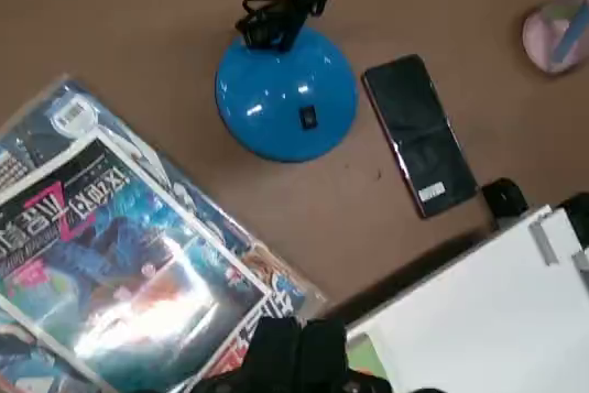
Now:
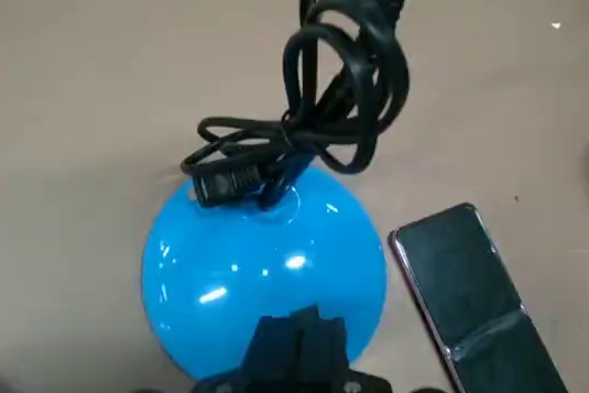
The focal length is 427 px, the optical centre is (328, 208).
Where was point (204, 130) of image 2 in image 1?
[246, 4]
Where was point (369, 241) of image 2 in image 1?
[347, 76]
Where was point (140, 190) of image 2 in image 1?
[210, 45]
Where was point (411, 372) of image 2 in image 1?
[369, 153]
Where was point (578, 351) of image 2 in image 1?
[485, 150]
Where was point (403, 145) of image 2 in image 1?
[373, 14]
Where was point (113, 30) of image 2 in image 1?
out of view
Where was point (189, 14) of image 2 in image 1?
out of view
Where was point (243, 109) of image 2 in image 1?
out of view
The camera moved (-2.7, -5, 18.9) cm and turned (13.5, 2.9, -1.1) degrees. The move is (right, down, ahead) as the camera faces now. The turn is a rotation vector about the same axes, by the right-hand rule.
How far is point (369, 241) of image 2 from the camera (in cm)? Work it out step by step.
Same point in image 1: (347, 76)
Lens distortion: small
Without the rotation = (347, 76) rotated by (-13.5, -2.9, 1.1) degrees = (326, 181)
Parallax in y = 181 − 241 = -60 px
Pixels from centre = 181 − 208 = -27 px
Depth = (focal length × move down − pixels from centre × move ahead) / parallax = (427 × (-5) − (-27) × 18.9) / (-60) = (-2135 − (-510.3)) / (-60) = -1624.7 / (-60) = 27.1 cm
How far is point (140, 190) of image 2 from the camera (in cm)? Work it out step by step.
Same point in image 1: (210, 45)
Lens distortion: small
Without the rotation = (210, 45) rotated by (-13.5, -2.9, 1.1) degrees = (196, 149)
Parallax in x = 196 − 140 = 56 px
Pixels from centre = 196 − 328 = -132 px
Depth = (focal length × move right − pixels from centre × move ahead) / parallax = (427 × (-2.7) − (-132) × 18.9) / 56 = (-1152.9 − (-2494.8)) / 56 = 1341.9 / 56 = 24.0 cm
